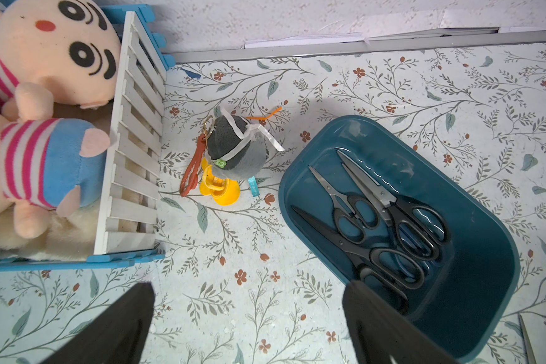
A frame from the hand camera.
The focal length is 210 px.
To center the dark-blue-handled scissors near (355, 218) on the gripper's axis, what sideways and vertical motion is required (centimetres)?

13.6 centimetres to the right, 8.9 centimetres down

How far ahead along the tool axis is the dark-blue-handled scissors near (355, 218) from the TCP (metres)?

About 0.164 metres

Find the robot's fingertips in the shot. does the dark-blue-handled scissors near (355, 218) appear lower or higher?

Higher

